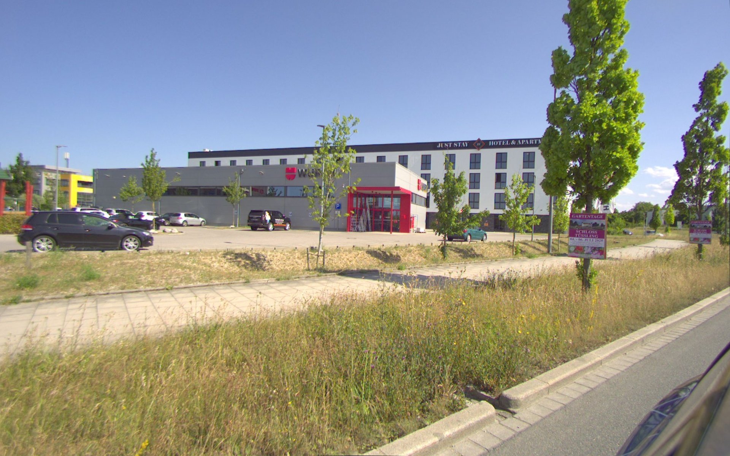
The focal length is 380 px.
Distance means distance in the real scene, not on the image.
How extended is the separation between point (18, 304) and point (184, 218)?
1476 inches

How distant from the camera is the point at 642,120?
688cm

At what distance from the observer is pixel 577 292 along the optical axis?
722 centimetres

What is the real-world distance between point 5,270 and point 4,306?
15.3 feet

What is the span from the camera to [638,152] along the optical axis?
6.96 meters

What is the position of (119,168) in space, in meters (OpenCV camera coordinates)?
(-31.47, -6.95, 49.31)

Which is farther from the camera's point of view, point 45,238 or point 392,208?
point 392,208

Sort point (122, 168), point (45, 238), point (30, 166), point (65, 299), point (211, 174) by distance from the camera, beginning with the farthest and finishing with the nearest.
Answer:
point (122, 168) → point (211, 174) → point (30, 166) → point (45, 238) → point (65, 299)

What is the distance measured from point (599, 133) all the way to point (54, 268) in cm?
1202

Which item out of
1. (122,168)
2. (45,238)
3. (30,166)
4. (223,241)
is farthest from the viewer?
(122,168)

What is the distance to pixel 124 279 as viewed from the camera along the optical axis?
23.6ft

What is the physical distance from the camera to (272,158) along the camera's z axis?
75878 mm

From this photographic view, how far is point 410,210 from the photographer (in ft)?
131

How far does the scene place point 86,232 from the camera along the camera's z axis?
1373 centimetres

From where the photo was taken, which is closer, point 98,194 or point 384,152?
point 98,194

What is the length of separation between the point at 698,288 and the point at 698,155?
369 inches

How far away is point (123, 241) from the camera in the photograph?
47.5 ft

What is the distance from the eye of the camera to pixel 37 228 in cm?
1294

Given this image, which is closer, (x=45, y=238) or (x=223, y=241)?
(x=45, y=238)

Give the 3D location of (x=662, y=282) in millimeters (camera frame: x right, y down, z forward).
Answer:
(6563, 1231, 8200)

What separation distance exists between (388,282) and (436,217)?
11.1m

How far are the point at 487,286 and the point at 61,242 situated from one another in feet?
47.0

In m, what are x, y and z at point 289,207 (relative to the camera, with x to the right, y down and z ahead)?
(-7.50, -1.64, 40.37)
